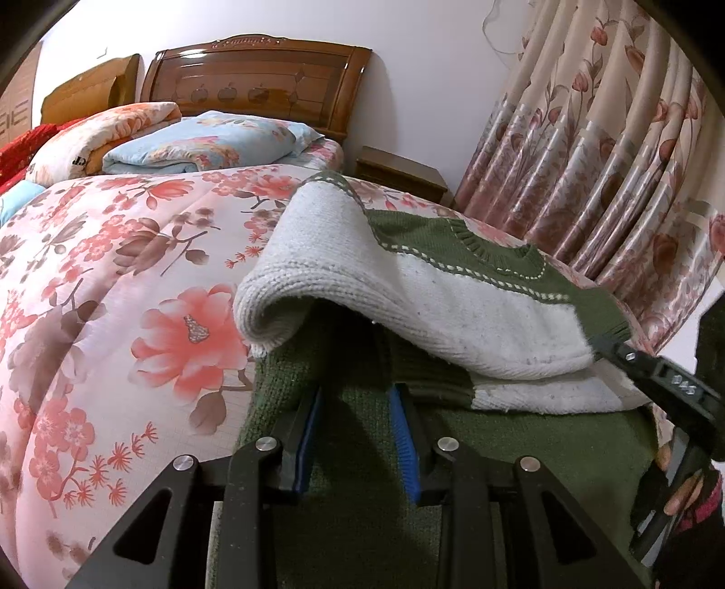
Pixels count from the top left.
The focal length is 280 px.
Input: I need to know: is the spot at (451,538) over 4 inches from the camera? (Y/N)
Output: N
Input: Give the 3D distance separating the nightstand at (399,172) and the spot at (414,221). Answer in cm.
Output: 111.4 centimetres
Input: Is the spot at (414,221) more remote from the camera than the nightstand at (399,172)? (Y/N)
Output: N
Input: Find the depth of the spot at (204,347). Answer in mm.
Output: 136 millimetres
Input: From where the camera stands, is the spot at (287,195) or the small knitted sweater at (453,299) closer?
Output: the small knitted sweater at (453,299)
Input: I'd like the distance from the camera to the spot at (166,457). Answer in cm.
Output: 9.2 centimetres
